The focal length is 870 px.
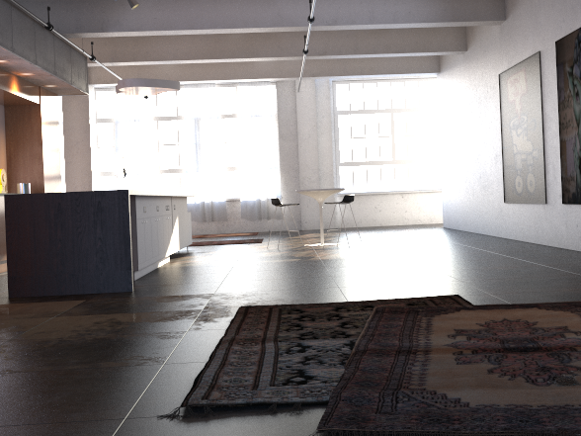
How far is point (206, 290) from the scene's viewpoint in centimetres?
813

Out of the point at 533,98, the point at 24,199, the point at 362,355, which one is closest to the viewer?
the point at 362,355

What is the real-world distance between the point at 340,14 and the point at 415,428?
11.3 meters

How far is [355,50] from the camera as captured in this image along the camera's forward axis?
646 inches

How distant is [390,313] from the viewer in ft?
18.7

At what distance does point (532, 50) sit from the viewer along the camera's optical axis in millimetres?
12227

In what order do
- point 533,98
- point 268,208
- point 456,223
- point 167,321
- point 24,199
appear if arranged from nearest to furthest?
1. point 167,321
2. point 24,199
3. point 533,98
4. point 456,223
5. point 268,208

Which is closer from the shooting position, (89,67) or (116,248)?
(116,248)

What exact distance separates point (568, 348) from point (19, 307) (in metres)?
4.86

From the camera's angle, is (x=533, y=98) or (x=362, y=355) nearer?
(x=362, y=355)

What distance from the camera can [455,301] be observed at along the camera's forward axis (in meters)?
6.29

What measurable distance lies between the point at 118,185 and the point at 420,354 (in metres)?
18.4

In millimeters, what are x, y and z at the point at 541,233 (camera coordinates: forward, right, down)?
(12193, 3555, 225)

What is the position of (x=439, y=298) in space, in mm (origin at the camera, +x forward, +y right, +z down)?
(6484, 1109, 596)

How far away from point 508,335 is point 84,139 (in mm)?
15756

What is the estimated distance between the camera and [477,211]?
16.2 metres

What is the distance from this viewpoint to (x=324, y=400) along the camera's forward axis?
3.44 m

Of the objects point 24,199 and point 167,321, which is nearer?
point 167,321

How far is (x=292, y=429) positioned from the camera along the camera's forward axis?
309 cm

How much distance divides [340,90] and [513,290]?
15.9 metres

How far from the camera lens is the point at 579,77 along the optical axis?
10321 millimetres

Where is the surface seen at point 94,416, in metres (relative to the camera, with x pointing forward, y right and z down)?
(3.45, -0.75, 0.77)

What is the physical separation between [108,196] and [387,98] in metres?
14.9
